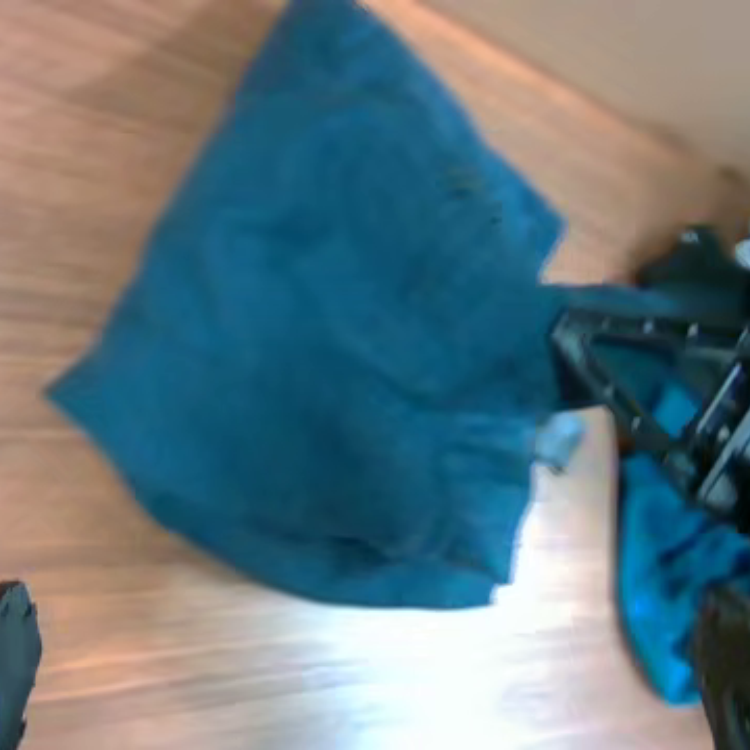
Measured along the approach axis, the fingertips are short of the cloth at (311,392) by 218 mm.
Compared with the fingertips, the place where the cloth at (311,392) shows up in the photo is higher.
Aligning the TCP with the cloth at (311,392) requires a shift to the left.
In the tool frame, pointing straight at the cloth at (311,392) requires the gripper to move down.
